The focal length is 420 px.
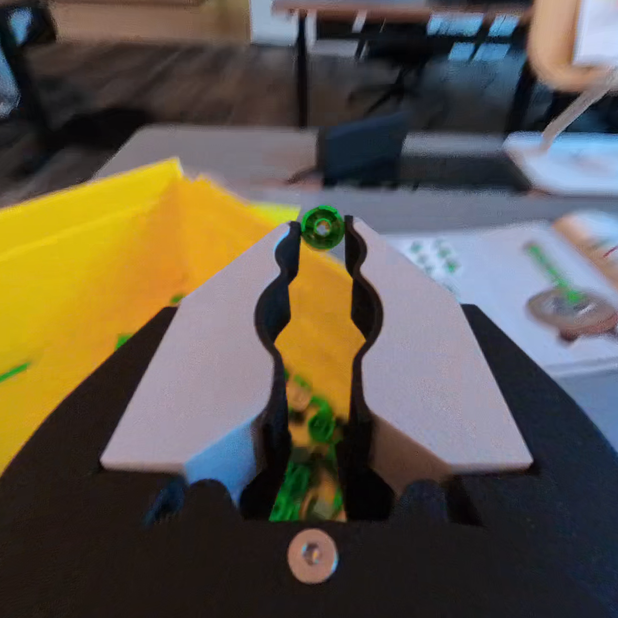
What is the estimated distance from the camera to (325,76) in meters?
3.27

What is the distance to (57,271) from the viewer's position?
0.28 metres

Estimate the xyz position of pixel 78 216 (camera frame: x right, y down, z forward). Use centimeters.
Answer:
(-14.9, -6.2, 27.6)

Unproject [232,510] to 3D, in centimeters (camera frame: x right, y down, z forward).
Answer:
(-1.0, 2.7, 6.2)

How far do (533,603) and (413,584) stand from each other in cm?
1.3

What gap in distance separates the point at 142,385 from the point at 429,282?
6.6 cm

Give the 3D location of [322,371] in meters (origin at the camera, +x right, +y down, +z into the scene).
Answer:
(0.009, 0.036, 0.262)

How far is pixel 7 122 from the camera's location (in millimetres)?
2445

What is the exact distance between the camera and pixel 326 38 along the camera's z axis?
1.44 m

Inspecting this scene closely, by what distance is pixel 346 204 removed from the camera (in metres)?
0.46

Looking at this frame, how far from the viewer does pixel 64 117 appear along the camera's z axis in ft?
8.02

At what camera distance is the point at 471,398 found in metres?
0.07

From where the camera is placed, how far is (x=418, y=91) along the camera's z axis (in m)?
2.53

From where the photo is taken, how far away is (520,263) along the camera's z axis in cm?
38.0
